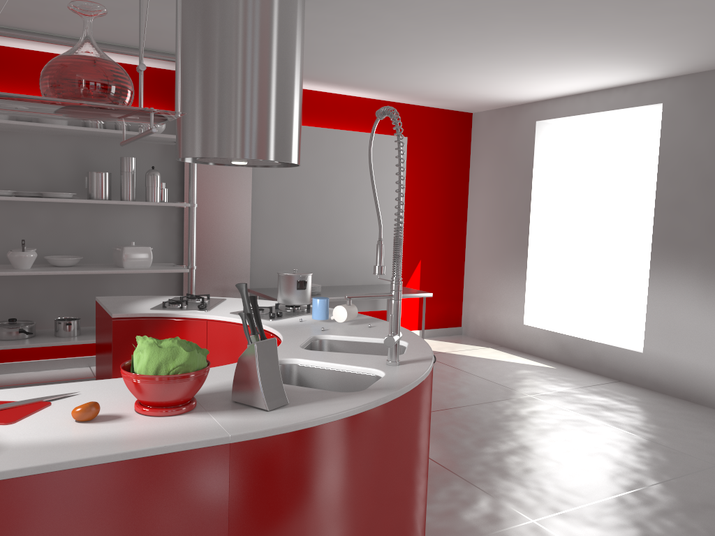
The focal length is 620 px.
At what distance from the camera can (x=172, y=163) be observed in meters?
5.25

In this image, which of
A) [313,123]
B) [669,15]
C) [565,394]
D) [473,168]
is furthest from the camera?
[473,168]

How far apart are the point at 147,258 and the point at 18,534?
12.2 ft

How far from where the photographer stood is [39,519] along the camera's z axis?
4.19 feet

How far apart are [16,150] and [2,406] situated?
372 cm

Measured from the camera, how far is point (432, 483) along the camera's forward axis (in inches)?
129

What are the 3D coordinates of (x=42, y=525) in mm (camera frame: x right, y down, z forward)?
(-651, 534, 1281)

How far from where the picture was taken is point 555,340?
6.14m

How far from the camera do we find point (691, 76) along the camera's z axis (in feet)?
16.1

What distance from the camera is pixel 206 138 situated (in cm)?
296

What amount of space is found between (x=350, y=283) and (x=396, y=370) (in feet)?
13.5

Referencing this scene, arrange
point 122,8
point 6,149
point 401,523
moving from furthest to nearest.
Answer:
1. point 6,149
2. point 122,8
3. point 401,523

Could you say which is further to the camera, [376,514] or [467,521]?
[467,521]

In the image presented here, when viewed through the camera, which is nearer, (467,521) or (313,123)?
(467,521)

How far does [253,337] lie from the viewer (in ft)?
5.64

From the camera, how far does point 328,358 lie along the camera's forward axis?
2265 mm

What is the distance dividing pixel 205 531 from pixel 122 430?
31 cm

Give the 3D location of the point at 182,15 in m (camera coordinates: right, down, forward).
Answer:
(-0.85, -1.23, 3.01)

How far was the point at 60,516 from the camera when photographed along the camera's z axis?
4.25 ft

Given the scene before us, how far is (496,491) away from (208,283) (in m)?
3.18

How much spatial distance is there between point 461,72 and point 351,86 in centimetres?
120

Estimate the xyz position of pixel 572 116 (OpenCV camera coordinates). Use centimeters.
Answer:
(206, -145, 592)

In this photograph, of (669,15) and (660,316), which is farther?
(660,316)
